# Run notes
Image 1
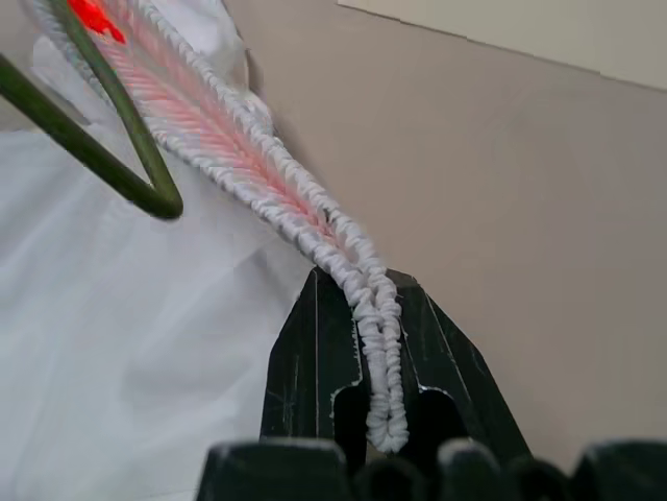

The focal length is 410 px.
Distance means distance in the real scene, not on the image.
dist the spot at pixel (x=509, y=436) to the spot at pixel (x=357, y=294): 3 cm
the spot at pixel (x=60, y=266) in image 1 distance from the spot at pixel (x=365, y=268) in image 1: 17 cm
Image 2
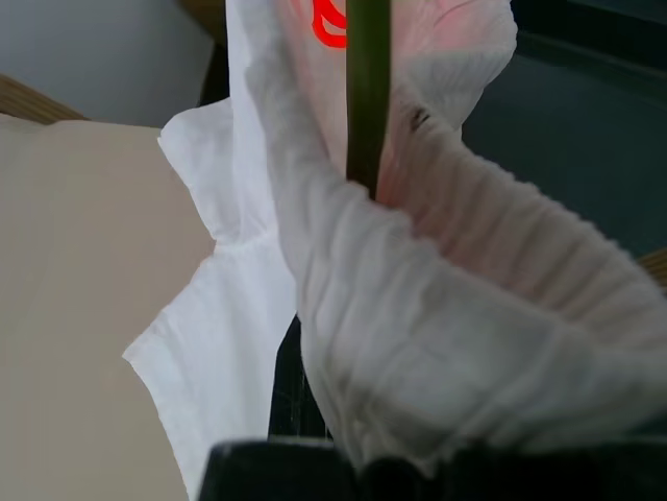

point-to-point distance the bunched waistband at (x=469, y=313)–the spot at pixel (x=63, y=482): 39 cm
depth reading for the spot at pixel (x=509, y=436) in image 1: 6 cm
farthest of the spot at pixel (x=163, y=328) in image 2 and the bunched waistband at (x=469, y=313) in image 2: the spot at pixel (x=163, y=328) in image 2
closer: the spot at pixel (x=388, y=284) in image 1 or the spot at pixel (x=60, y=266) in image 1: the spot at pixel (x=388, y=284) in image 1
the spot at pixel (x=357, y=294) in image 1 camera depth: 7 cm
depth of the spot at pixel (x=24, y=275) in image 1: 18 cm
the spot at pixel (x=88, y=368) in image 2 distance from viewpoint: 35 cm
